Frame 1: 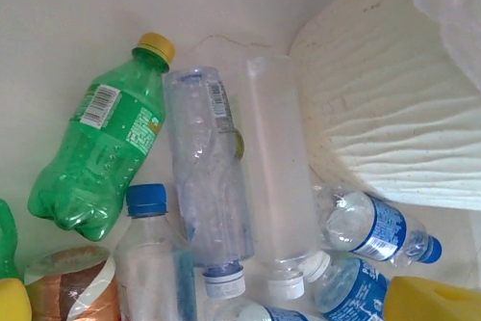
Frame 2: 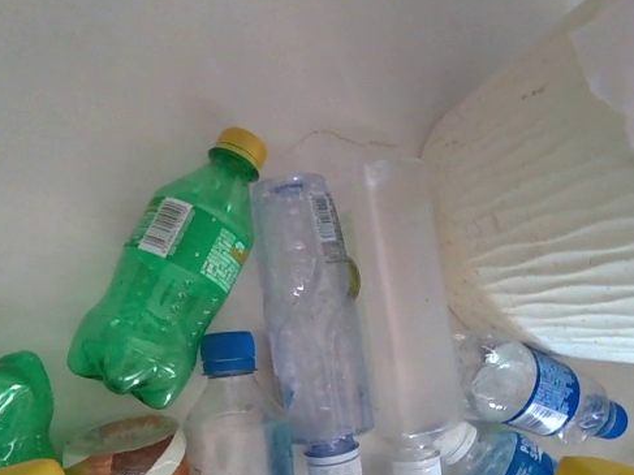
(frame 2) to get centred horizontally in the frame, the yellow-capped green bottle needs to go right.
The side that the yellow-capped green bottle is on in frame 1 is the left.
